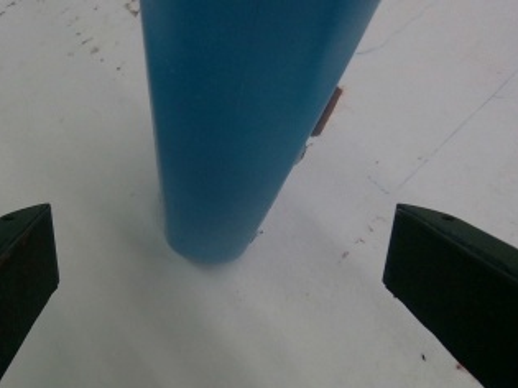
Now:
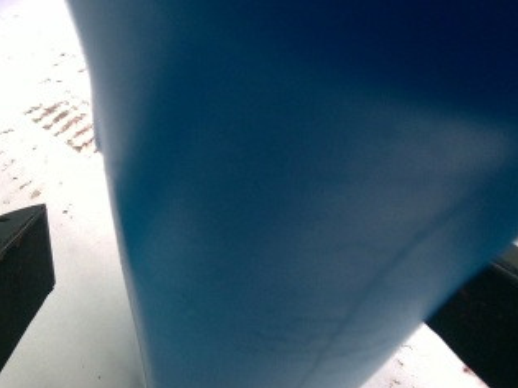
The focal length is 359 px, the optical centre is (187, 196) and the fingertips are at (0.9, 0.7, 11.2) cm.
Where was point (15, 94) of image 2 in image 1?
out of view
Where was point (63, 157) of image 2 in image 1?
[120, 19]
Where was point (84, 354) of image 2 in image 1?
[122, 177]
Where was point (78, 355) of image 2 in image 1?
[117, 178]
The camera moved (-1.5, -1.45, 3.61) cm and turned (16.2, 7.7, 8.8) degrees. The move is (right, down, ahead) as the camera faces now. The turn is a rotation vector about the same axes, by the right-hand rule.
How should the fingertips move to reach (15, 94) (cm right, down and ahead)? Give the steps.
Match in image 1: out of view, so can't triangulate
Estimated depth ≈ 26.5 cm
Right of the camera = (x - centre x) * depth / focal length = (15 - 187) * 26.5 / 359 = -12.7 cm
Down from the camera = (y - centre y) * depth / focal length = (94 - 196) * 26.5 / 359 = -7.5 cm
From the fingertips = (right, down, depth) - fingertips = (-12.7, -7.5, 26.5) - (0.9, 0.7, 11.2) = (-13.6, -8.2, 15.3) cm
Between the fingers? no
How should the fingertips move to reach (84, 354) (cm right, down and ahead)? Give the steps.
Match in image 1: (122, 177)
Lens distortion: small
With the camera's turn undone = (122, 177) rotated by (-16.2, -7.7, -8.8) degrees = (74, 296)
Shift in y = 296 - 354 = -58 px
Pixels from centre = 296 - 196 = 100 px
Depth = (focal length * move down - pixels from centre * move ahead) / shift = (359 * (-1.45) - 100 * 3.61) / (-58) = (-520.55 - 361) / (-58) = -881.55 / (-58) = 15.2 cm
Right of the camera = (x - centre x) * depth / focal length = (84 - 187) * 15.2 / 359 = -4.4 cm
Down from the camera = (y - centre y) * depth / focal length = (354 - 196) * 15.2 / 359 = 6.7 cm
From the fingertips = (right, down, depth) - fingertips = (-4.4, 6.7, 15.2) - (0.9, 0.7, 11.2) = (-5.3, 6.0, 4.0) cm
Between the fingers? no
